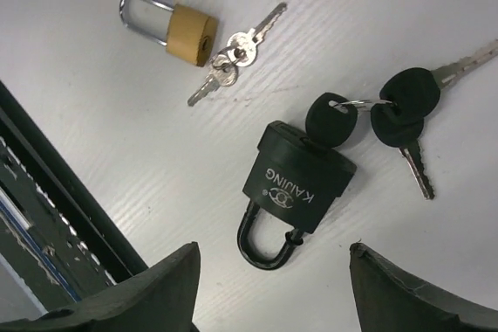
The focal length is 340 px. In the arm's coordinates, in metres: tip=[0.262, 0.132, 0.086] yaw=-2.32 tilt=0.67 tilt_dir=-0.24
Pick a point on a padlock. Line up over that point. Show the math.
Padlock: pixel (297, 176)
Where the gripper would land: (309, 211)
Offset right in the image ≈ -0.007 m
Offset up in the image ≈ 0.021 m
Image right, in the arm's axes = (cos(yaw), sin(yaw)) = (cos(-2.32), sin(-2.32)) = (-0.681, -0.732)
Image up, in the arm's axes = (-sin(yaw), cos(yaw)) = (0.732, -0.681)
Move = offset right × image right + offset up × image up = -0.007 × (-0.681, -0.732) + 0.021 × (0.732, -0.681) = (0.020, -0.009) m
Target = tip + move = (0.262, 0.132) + (0.020, -0.009) = (0.282, 0.123) m
Length of the move = √(0.020² + (-0.009)²) = 0.022 m
Lined up to begin with (within 0.02 m)? 0.022 ≥ 0.02, so no
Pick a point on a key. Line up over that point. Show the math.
Key: pixel (415, 87)
Where the gripper would land: (309, 211)
Offset right in the image ≈ 0.051 m
Offset up in the image ≈ 0.068 m
Image right, in the arm's axes = (cos(yaw), sin(yaw)) = (cos(-2.32), sin(-2.32)) = (-0.681, -0.732)
Image up, in the arm's axes = (-sin(yaw), cos(yaw)) = (0.732, -0.681)
Move = offset right × image right + offset up × image up = 0.051 × (-0.681, -0.732) + 0.068 × (0.732, -0.681) = (0.015, -0.084) m
Target = tip + move = (0.262, 0.132) + (0.015, -0.084) = (0.277, 0.048) m
Length of the move = √(0.015² + (-0.084)²) = 0.085 m
Lined up to begin with (within 0.02 m)? 0.085 ≥ 0.02, so no
